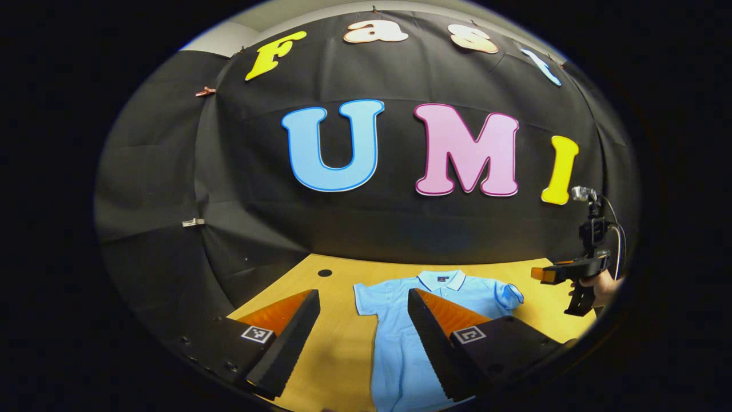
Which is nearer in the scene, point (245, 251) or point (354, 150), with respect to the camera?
point (354, 150)

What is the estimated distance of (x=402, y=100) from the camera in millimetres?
431

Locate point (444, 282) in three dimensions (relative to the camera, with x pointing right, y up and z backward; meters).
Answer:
(0.259, -0.276, -0.505)

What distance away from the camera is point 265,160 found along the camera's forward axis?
1.778 ft

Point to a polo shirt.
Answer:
[400,337]

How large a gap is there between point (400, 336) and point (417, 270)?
317 mm

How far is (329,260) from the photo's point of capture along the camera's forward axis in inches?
26.37

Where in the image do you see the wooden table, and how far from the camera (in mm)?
[337, 343], 287 mm

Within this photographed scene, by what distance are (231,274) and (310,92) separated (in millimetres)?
849

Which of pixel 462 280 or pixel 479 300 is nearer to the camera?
pixel 479 300

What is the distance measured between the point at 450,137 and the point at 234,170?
774mm

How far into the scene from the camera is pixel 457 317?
0.085m

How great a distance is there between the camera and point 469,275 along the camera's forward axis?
1.724 feet

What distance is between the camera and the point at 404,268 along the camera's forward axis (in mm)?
611

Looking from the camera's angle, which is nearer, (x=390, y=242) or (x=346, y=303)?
(x=346, y=303)

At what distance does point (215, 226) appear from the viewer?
531 millimetres

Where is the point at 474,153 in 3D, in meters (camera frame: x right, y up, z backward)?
(0.325, 0.185, -0.447)

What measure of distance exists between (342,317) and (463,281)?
394 mm

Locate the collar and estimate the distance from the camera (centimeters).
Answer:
(440, 280), 52.0 centimeters

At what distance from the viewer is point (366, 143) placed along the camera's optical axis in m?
0.486
